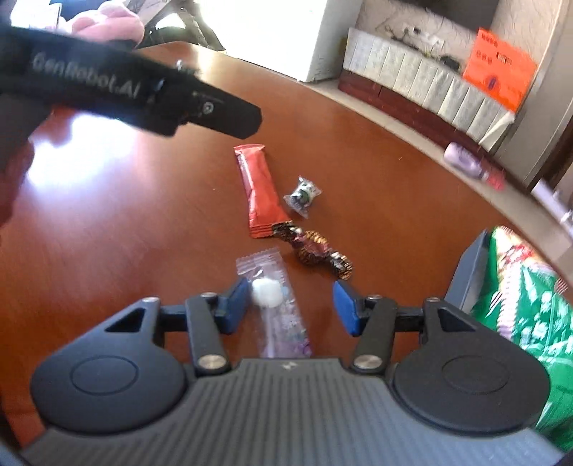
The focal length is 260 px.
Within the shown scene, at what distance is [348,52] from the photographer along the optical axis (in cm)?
160.4

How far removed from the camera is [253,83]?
1.409ft

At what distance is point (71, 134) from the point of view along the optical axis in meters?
0.254

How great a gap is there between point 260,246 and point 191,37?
1.406 m

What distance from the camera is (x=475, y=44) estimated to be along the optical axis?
1.027 metres

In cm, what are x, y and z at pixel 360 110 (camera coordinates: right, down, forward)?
(46.3, -72.6, 164.8)

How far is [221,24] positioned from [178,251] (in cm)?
243.7

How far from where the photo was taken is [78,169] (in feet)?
0.717

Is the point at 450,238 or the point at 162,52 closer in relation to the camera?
the point at 450,238

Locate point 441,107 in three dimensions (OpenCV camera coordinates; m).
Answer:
(0.962, -0.717, 1.406)

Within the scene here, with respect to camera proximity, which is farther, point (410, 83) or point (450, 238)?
point (410, 83)

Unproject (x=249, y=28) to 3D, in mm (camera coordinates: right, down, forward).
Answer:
(-335, -1518, 1703)

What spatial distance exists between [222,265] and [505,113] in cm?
174.9

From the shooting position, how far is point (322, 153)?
1.007ft

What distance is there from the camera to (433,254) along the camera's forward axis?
231 mm

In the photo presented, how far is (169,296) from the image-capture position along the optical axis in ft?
0.527

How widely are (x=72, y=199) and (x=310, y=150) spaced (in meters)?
0.269

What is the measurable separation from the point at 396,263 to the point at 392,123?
1686mm

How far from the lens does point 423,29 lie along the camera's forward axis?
1469 mm

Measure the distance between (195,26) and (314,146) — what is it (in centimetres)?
127.7

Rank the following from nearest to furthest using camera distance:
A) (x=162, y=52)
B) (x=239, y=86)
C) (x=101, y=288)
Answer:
(x=101, y=288) → (x=239, y=86) → (x=162, y=52)

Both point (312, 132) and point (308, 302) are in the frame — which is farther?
point (312, 132)

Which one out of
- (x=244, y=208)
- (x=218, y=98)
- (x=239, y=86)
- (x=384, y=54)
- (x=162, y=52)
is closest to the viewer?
(x=218, y=98)
